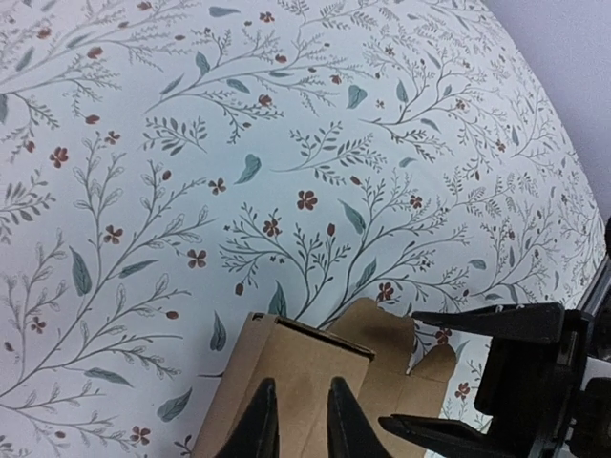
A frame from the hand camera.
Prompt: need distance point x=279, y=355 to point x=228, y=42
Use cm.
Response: Approximately 26.9 cm.

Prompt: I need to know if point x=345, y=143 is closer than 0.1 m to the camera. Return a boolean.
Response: False

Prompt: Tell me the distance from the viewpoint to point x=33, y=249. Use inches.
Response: Depth: 7.0 in.

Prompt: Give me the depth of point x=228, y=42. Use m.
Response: Its depth is about 0.265 m.

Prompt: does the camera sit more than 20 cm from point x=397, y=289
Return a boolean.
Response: True

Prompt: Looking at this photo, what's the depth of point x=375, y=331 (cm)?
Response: I'd say 22.8 cm.

